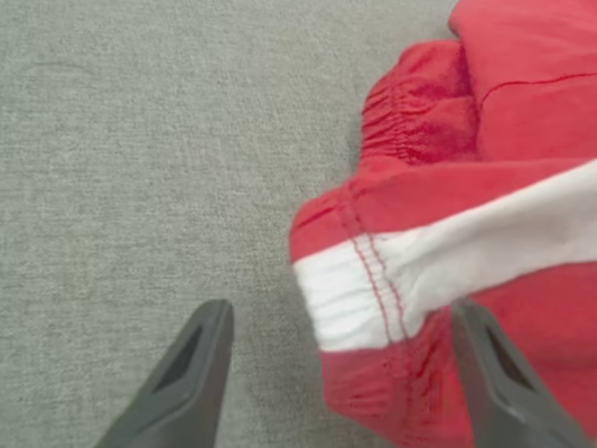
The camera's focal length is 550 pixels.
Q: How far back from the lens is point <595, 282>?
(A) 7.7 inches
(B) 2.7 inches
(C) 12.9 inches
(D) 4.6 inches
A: (D)
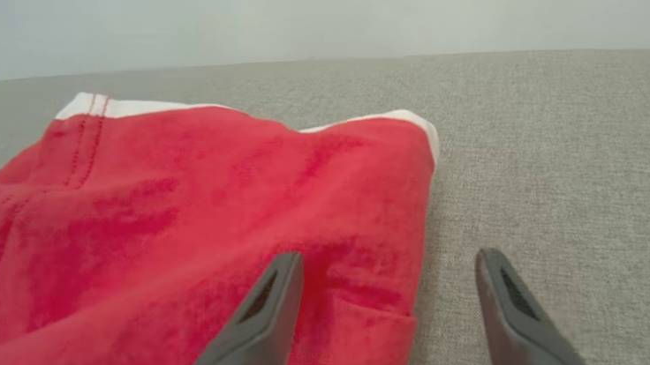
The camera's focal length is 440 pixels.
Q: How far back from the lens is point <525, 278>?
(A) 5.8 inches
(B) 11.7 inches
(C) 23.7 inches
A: (A)
